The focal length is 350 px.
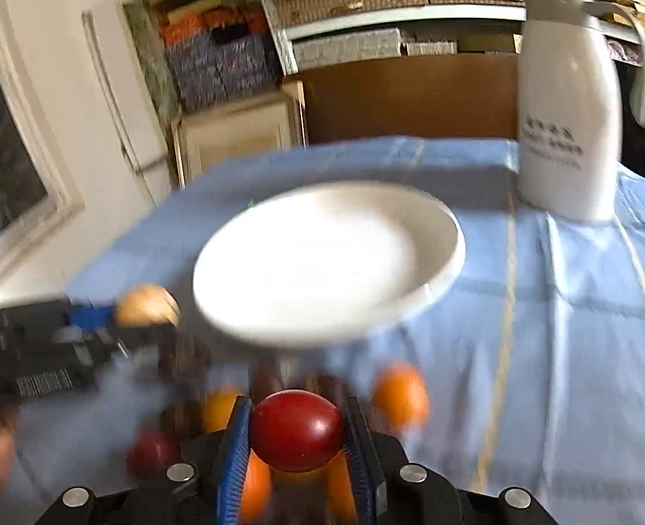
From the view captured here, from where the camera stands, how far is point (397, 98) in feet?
3.655

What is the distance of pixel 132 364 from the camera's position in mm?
303

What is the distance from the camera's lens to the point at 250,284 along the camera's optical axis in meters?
0.356

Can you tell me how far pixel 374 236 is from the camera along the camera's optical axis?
0.384 m

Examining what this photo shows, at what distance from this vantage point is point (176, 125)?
1450 mm

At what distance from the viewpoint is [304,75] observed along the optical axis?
1.194 meters

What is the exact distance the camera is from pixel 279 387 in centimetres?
20.8

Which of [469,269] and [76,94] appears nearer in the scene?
[469,269]

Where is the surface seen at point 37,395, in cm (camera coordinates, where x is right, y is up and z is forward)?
(-12.8, -5.5, 11.3)

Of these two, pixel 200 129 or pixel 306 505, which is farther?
pixel 200 129

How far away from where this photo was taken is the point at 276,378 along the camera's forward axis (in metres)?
0.214

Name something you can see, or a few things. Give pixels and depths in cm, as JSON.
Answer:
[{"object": "red fruit", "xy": [297, 430], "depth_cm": 10.5}, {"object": "white jug", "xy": [569, 115], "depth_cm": 29.7}]

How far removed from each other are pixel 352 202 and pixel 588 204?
297 mm

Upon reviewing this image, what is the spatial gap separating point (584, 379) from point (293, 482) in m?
0.217

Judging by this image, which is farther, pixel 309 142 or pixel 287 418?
pixel 309 142

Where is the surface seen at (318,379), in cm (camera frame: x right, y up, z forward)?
(-0.2, -7.7, 22.4)

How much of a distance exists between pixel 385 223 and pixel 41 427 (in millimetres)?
439

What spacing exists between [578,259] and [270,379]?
322 mm
